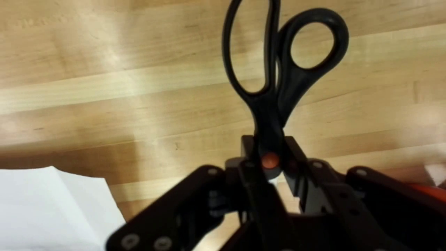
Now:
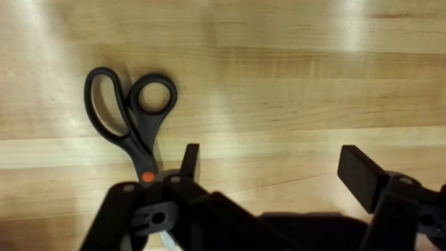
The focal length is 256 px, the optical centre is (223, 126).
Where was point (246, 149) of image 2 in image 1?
hidden
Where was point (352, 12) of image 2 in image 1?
out of view
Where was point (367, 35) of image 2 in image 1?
out of view
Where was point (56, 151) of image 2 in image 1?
[107, 85]
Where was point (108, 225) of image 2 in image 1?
on the gripper
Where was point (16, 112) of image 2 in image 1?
[72, 53]
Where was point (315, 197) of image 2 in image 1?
[357, 116]
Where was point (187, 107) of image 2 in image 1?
[208, 29]
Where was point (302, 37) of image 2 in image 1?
out of view
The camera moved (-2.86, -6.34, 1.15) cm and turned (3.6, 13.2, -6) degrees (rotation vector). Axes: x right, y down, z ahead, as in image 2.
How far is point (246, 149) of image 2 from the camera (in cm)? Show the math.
Same point in image 1: hidden, so can't triangulate
Estimated depth: about 25.6 cm
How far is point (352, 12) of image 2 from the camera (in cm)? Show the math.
Same point in image 1: out of view, so can't triangulate
Estimated depth: about 22.8 cm
